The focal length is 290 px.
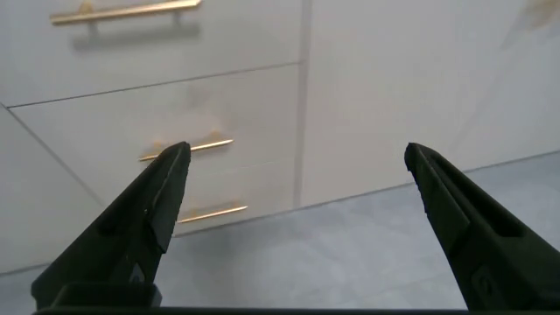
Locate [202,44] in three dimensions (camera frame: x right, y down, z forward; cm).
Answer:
(-10.8, -15.9, 40.4)

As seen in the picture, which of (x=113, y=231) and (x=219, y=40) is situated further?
(x=219, y=40)

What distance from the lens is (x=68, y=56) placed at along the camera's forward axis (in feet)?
1.182

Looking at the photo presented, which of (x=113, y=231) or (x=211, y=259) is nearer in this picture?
(x=113, y=231)

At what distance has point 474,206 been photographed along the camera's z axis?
0.090 m

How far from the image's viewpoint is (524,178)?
956 mm

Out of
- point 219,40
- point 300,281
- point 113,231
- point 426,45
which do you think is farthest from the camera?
point 300,281

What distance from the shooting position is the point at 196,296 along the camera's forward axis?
0.736 metres

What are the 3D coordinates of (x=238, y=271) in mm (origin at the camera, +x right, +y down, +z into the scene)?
(-110, 311, 771)

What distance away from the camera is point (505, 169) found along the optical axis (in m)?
0.981

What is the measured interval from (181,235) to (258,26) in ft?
2.119

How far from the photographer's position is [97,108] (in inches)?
16.75

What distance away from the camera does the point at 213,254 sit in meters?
0.802

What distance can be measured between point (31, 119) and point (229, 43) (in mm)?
304

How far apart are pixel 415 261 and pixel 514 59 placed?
0.543 m

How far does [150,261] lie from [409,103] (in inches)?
25.75

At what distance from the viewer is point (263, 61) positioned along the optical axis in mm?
455

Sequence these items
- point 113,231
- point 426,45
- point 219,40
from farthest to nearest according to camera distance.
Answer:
point 426,45, point 219,40, point 113,231

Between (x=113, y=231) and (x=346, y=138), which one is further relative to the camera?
(x=346, y=138)

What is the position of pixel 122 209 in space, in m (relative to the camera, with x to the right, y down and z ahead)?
(-0.046, 0.016, 0.084)

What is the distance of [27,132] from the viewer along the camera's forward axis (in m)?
0.420

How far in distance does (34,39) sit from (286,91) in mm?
353

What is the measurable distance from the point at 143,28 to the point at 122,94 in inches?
4.26
